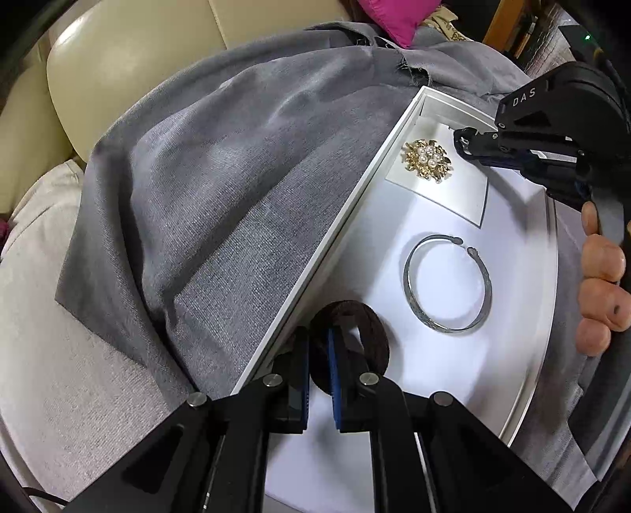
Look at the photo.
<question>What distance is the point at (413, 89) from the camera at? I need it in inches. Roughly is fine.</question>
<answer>9 in</answer>
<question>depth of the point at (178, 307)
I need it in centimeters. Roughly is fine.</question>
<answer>14 cm</answer>
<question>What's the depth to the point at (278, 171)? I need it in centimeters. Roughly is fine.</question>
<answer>15 cm</answer>
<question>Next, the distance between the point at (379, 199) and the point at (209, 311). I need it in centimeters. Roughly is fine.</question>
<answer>13 cm</answer>
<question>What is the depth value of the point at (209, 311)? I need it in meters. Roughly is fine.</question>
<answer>0.14 m</answer>
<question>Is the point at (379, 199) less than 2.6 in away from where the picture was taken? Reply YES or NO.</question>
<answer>NO</answer>
